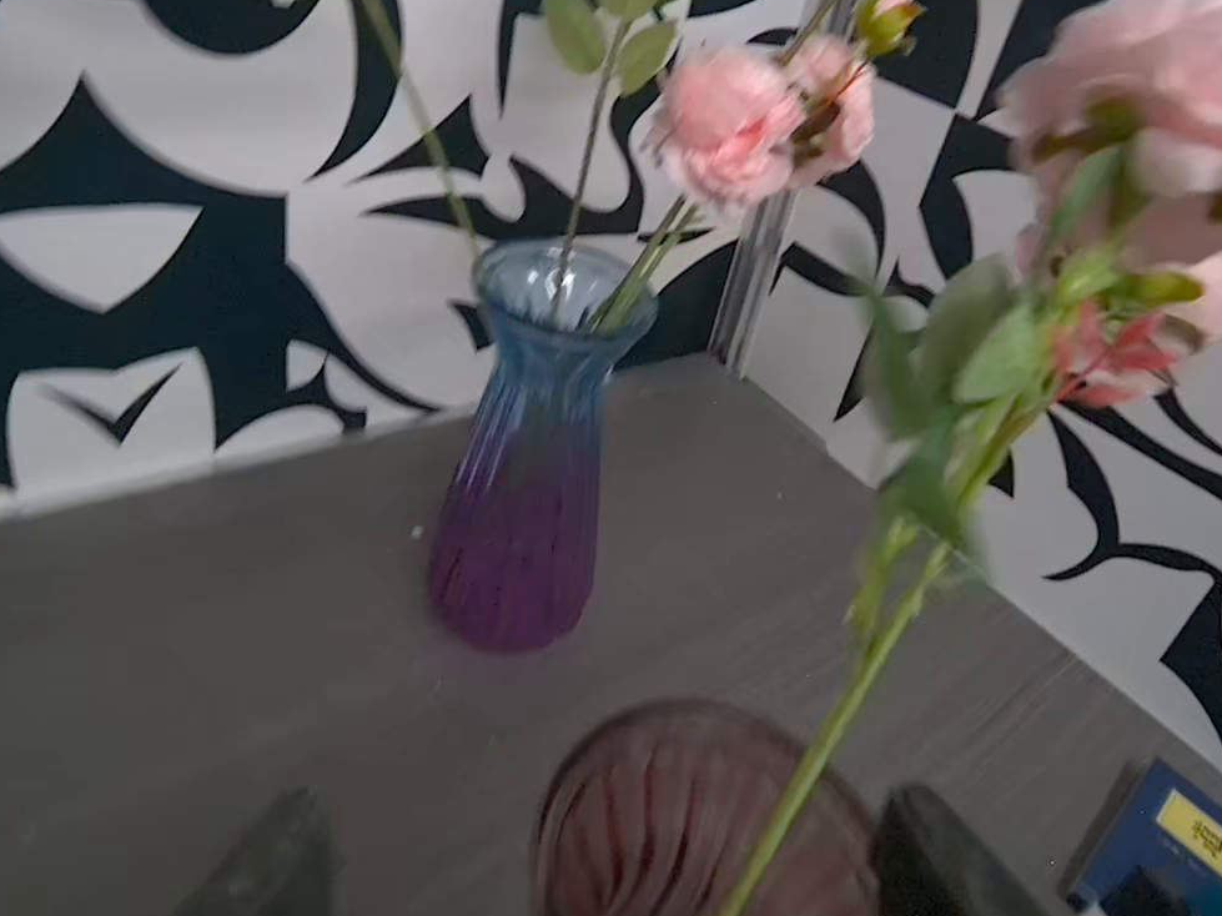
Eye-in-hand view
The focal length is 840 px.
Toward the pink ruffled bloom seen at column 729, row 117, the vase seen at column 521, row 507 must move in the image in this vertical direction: up.
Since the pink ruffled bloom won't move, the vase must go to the right in the image to meet it.
